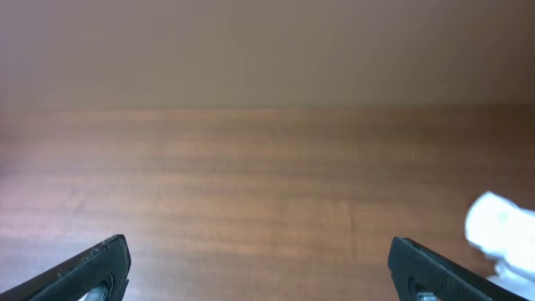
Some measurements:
Prompt: how far left or right do the fingers have to go to be in line with the white cloth at (500, 222)
1) 311 mm to the right
2) 311 mm to the left
Response: 1)

